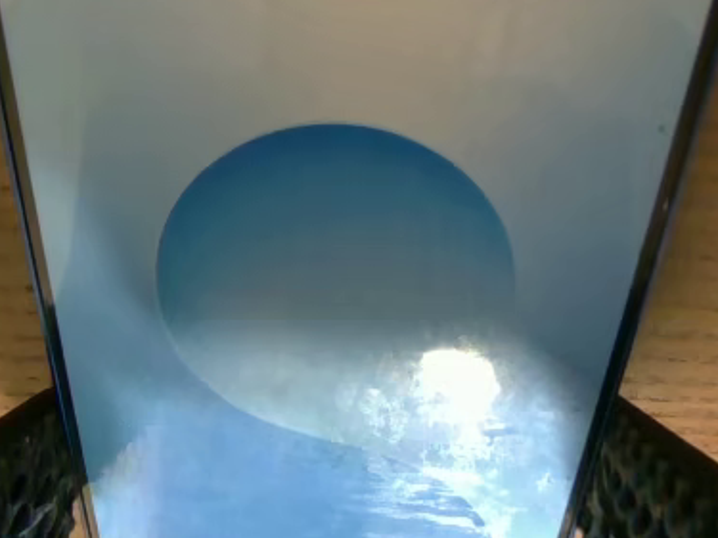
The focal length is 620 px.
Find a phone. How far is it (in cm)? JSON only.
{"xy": [351, 64], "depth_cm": 6.4}
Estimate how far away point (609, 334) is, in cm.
7.7
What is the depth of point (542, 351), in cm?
7.8
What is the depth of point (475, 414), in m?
0.08
